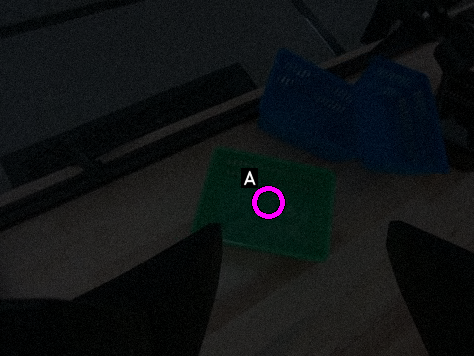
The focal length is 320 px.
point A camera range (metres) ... 0.436
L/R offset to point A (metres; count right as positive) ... -0.022
